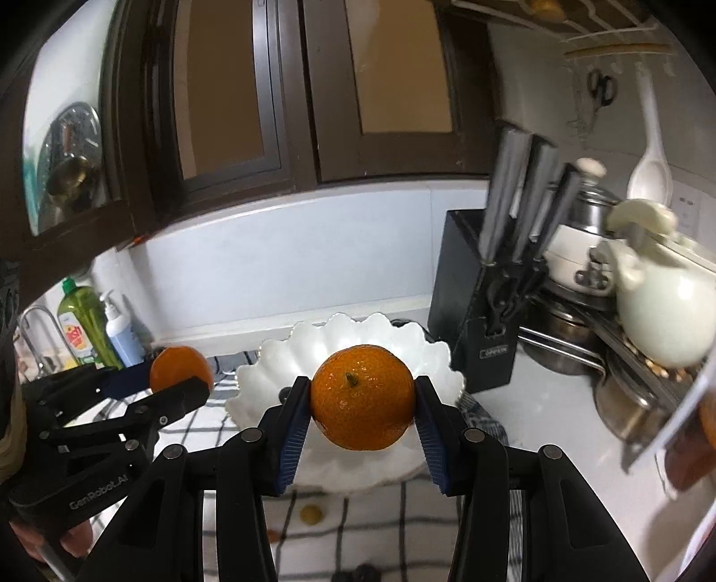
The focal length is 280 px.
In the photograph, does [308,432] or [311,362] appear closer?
[308,432]

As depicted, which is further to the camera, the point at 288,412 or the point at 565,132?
the point at 565,132

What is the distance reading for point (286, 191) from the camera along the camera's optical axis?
44.6 cm

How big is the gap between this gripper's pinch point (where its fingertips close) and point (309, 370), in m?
0.30

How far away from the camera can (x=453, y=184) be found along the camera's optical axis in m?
0.42

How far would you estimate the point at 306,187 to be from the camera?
1.432 ft

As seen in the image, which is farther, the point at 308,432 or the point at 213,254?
the point at 213,254

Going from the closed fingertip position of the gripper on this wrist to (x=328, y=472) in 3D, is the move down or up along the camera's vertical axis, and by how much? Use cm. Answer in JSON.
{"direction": "down", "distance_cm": 14.3}

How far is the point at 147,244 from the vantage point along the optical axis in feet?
1.22

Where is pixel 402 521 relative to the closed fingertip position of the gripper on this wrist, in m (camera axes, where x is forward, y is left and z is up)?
(0.085, -0.039, -0.177)

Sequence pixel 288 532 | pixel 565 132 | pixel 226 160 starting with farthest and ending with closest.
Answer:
1. pixel 226 160
2. pixel 565 132
3. pixel 288 532

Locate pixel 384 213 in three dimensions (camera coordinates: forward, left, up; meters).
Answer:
(0.408, -0.034, 0.146)

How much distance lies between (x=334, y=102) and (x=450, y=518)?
58.8 centimetres

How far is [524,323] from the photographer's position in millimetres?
364

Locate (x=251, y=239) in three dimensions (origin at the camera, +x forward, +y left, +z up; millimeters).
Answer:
(403, 175, 109)

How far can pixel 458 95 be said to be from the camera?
14.51 inches

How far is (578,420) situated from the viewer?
0.27 metres

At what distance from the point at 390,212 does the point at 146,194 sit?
0.44 meters

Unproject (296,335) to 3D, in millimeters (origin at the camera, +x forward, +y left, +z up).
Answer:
(412, 101, -42)

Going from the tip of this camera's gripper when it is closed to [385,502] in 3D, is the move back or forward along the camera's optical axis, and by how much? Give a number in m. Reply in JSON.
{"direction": "forward", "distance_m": 0.107}

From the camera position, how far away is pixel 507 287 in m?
0.24

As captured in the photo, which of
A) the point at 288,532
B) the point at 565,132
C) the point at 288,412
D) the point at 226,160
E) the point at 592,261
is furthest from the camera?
the point at 226,160

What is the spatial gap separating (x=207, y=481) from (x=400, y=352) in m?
0.35

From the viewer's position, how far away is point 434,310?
0.42 meters

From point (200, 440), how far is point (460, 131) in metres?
0.66

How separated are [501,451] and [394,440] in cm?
5.0

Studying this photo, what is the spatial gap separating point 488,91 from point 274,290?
55.2cm
